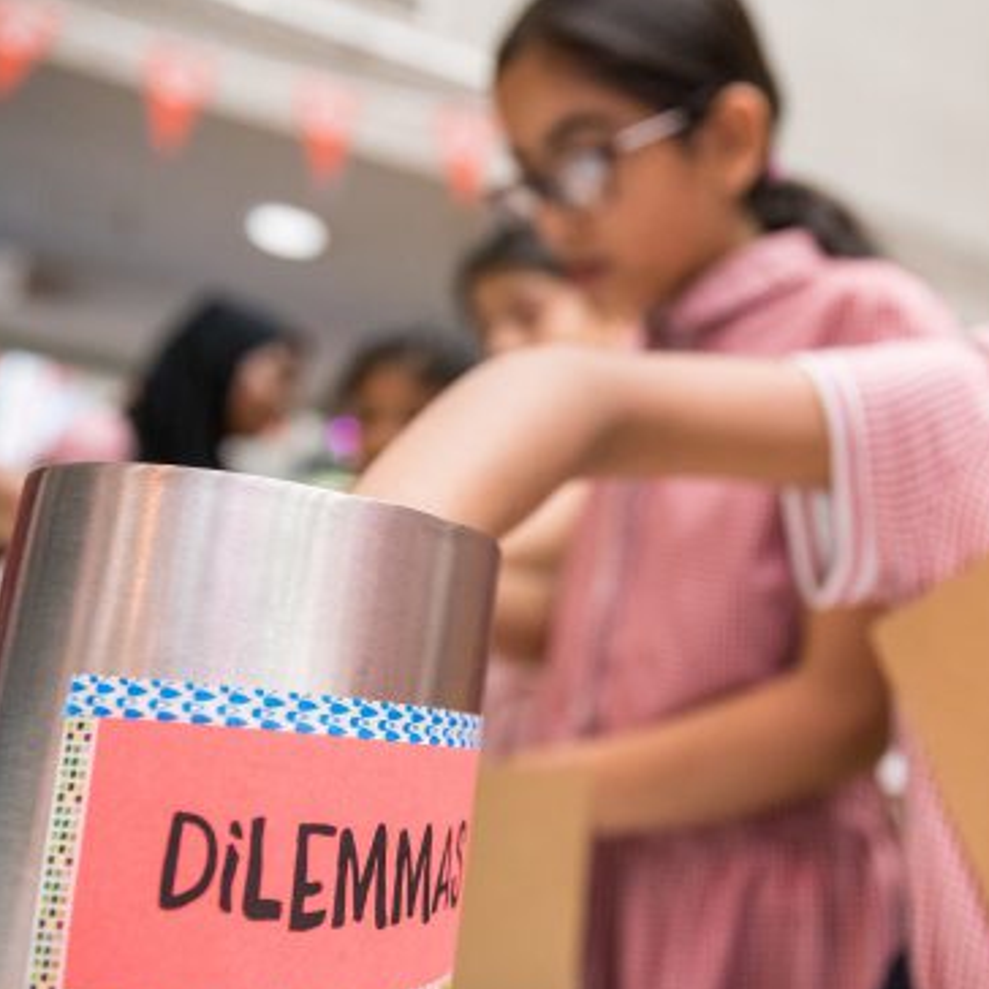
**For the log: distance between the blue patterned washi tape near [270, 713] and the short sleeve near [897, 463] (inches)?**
13.1 in

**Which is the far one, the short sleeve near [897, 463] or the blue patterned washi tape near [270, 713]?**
the short sleeve

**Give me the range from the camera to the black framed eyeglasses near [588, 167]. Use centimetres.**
84.8 cm

